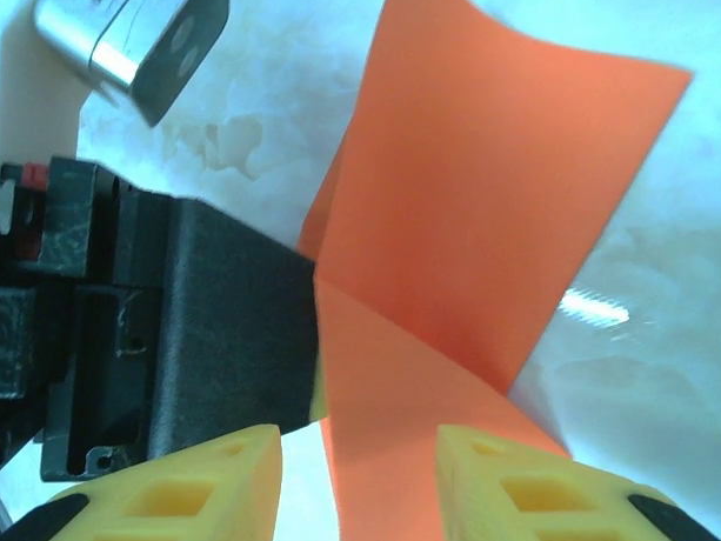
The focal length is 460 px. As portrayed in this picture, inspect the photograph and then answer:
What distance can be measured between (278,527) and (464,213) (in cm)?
13.6

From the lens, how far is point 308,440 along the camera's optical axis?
0.171m

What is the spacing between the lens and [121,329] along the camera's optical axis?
0.299ft

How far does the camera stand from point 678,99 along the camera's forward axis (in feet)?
0.383

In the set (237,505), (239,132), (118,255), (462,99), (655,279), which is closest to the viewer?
(237,505)

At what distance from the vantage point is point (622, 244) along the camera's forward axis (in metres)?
0.121

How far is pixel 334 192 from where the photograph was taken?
173 millimetres

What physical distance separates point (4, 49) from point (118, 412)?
0.076 meters

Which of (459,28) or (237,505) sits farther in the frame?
(459,28)

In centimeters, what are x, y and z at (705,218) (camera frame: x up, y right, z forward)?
(1.3, 8.4, 11.2)

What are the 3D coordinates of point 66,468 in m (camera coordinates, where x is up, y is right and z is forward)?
(-0.039, -0.058, 0.090)

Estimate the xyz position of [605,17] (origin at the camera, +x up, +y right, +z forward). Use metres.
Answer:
(0.070, 0.068, 0.128)

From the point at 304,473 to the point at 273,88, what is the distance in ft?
0.508

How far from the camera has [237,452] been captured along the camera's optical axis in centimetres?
7.8

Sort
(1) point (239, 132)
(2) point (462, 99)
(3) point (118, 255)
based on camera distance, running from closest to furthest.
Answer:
(3) point (118, 255), (2) point (462, 99), (1) point (239, 132)

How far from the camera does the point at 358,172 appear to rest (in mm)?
163

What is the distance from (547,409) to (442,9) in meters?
0.130

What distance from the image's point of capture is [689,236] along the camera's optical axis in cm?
11.3

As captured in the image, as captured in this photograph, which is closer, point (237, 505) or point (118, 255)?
point (237, 505)

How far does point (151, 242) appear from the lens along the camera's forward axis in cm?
9.4

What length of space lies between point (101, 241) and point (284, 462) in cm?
11.9

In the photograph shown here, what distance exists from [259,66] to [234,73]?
16mm

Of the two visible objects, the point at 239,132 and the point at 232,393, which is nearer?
the point at 232,393
